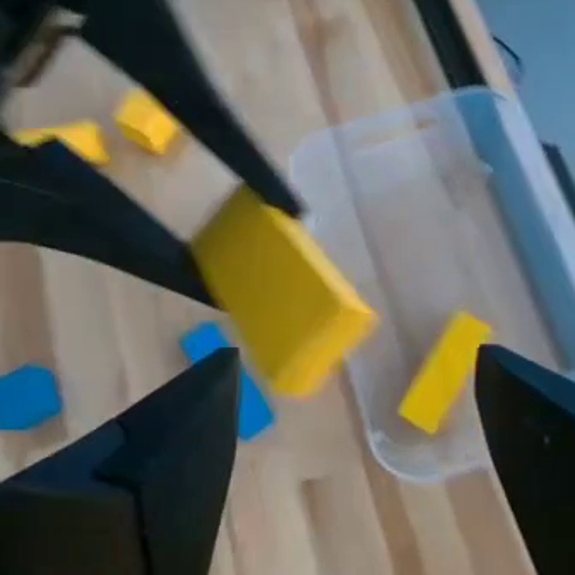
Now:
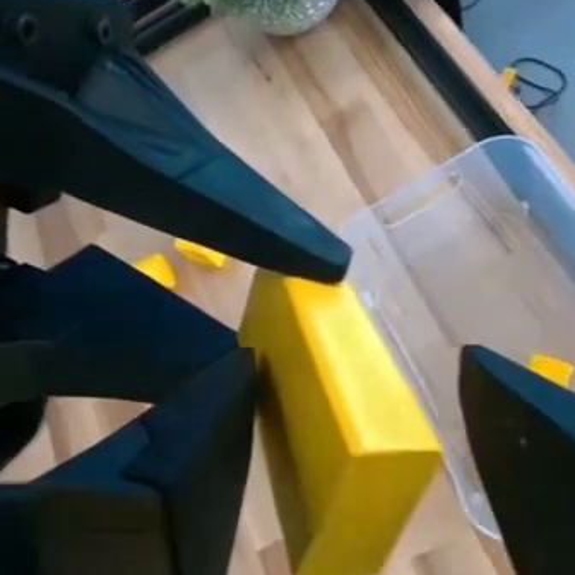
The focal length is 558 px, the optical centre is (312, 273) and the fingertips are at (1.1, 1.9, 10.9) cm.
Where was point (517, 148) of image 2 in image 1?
[490, 104]
